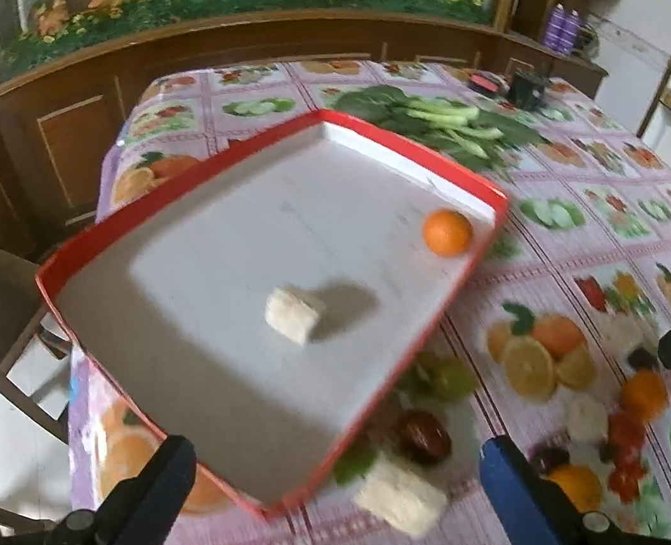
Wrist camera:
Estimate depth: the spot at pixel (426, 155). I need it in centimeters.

Depth: 32.5 cm.

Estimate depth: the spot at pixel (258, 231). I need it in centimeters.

Depth: 26.7 cm.

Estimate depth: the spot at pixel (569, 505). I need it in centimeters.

Depth: 6.5 cm.

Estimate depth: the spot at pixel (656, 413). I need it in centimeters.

Depth: 18.0 cm.

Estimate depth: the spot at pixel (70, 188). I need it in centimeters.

Depth: 107.2 cm.

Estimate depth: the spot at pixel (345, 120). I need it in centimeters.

Depth: 35.7 cm.

